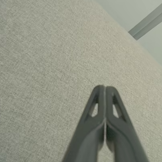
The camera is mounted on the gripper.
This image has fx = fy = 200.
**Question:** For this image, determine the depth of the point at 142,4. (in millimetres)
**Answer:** 689

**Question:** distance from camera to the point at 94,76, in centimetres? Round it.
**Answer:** 27

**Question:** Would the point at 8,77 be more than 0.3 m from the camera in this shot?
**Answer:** No.

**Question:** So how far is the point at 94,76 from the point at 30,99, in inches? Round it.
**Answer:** 4

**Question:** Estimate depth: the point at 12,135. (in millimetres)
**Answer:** 172

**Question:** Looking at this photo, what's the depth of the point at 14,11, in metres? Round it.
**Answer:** 0.24

